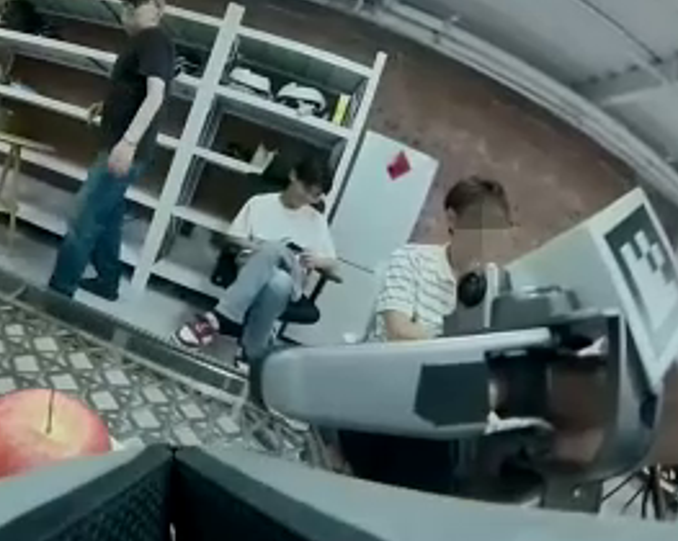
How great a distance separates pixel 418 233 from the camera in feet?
11.558

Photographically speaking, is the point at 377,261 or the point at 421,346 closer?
the point at 421,346

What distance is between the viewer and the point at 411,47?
3.232 meters

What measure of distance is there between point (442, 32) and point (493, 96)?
862 millimetres

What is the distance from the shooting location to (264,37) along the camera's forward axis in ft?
7.661

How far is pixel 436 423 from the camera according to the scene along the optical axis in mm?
128

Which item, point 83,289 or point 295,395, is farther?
point 83,289

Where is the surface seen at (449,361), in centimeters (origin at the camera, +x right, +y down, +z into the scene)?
(3.6, 2.9, 13.3)

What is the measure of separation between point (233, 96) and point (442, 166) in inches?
74.92

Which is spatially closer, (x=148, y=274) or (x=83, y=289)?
(x=83, y=289)

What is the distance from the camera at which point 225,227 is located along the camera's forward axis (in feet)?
8.400

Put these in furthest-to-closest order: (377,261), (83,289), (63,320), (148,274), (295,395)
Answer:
(377,261)
(148,274)
(83,289)
(63,320)
(295,395)

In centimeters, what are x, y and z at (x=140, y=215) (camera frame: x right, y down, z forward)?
(-163.6, -47.9, 296.7)

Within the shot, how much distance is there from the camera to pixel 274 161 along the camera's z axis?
2.952m

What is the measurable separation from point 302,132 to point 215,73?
31.17 inches

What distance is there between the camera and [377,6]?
2.856 m

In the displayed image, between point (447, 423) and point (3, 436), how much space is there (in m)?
0.188

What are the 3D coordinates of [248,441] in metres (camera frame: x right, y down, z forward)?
(-0.080, 0.172, 0.369)

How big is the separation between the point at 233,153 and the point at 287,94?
59.0 centimetres

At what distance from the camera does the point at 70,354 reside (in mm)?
327

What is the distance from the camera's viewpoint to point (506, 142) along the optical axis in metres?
3.583

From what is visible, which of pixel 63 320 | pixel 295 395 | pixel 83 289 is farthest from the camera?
pixel 83 289

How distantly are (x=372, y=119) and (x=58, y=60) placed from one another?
2.734m
